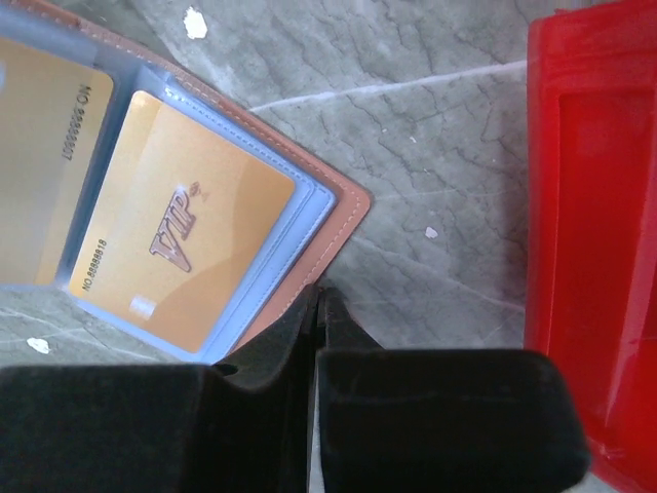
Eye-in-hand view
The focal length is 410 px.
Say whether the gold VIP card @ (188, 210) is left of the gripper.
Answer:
yes
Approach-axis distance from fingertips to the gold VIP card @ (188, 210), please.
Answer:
11 mm.
